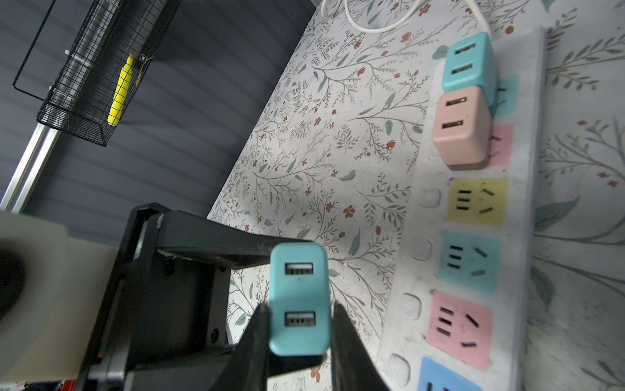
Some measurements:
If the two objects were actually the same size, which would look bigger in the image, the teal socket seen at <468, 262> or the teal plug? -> the teal plug
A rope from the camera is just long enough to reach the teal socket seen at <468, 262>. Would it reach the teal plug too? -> yes
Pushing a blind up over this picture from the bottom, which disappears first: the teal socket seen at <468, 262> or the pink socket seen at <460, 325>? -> the pink socket
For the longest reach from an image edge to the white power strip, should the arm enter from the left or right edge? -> left
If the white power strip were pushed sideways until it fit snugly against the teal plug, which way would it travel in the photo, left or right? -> left
